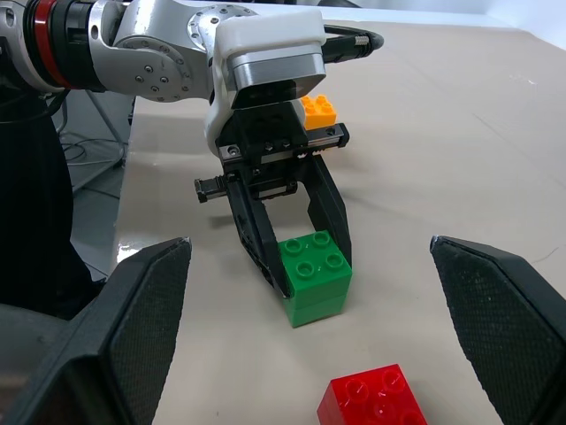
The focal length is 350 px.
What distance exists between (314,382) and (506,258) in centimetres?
11.7

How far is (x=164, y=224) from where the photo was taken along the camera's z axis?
0.758 ft

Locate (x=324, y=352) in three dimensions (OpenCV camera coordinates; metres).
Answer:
(0.024, 0.071, 0.175)

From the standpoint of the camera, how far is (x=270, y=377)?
0.164 metres

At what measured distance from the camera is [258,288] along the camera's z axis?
20.0 cm

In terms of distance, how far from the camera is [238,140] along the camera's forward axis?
19.4 cm

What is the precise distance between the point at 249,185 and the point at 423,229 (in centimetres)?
12.9

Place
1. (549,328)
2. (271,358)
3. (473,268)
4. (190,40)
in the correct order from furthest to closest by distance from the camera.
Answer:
1. (190,40)
2. (271,358)
3. (473,268)
4. (549,328)

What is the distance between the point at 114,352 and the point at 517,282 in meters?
0.076

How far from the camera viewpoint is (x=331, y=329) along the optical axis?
185 millimetres

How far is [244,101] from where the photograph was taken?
0.160 m

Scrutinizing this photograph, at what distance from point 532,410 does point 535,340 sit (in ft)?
0.043

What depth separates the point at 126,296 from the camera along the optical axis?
0.066 m

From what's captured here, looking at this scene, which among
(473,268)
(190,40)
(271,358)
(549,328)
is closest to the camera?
(549,328)

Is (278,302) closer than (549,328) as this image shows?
No

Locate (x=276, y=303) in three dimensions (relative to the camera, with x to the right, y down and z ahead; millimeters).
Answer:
(0, 51, 194)

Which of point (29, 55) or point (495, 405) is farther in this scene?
point (29, 55)

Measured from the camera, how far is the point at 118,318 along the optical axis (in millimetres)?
61

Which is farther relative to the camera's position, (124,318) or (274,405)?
(274,405)

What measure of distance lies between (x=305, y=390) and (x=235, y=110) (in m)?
0.143

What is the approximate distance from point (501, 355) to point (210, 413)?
12.3 centimetres

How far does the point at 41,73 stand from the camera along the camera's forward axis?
0.235 meters

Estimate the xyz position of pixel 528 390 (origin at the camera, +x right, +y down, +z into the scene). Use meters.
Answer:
(0.047, 0.034, 0.065)
